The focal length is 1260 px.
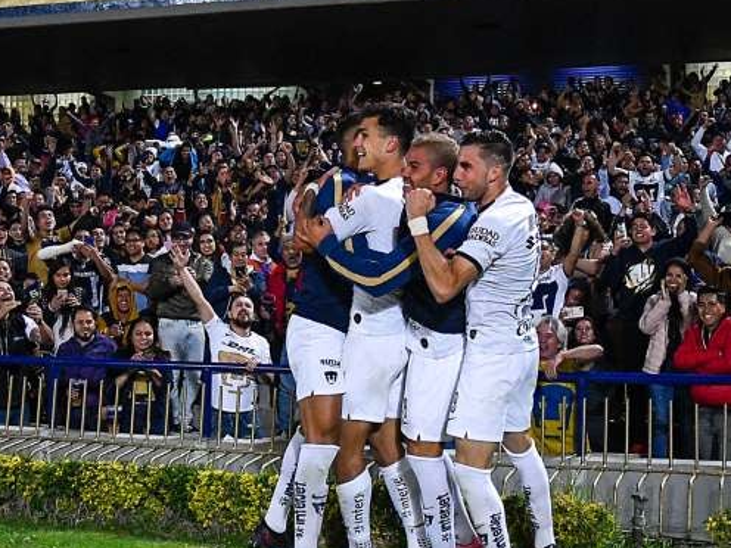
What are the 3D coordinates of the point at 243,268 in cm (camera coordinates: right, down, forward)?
(-113, -5, 1167)

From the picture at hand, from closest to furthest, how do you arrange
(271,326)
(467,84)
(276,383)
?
1. (276,383)
2. (271,326)
3. (467,84)

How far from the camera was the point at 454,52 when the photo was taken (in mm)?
25787

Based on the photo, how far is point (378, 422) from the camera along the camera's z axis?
21.1 ft

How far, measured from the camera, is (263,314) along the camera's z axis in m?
11.3

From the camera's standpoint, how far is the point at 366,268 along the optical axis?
620 centimetres

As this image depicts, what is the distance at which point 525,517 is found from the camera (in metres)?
7.11

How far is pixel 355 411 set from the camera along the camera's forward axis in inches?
250

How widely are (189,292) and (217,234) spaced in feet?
9.75

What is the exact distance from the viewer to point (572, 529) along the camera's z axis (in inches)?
285

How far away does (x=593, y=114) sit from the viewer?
1861 cm

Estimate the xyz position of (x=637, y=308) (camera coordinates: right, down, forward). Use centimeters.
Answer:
(210, 26, 985)

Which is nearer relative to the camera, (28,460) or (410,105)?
(28,460)

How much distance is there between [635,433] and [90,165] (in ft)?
38.8

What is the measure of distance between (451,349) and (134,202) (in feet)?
31.6

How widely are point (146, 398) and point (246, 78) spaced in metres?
19.4

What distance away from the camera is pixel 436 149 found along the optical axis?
638 centimetres

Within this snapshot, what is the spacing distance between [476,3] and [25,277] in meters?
11.7

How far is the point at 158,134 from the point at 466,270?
53.2ft

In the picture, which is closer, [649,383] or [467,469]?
[467,469]

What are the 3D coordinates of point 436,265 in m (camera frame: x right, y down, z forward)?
(0.34, -0.04, 6.01)

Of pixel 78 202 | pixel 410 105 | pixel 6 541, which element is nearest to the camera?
pixel 6 541

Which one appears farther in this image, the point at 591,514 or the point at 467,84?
the point at 467,84
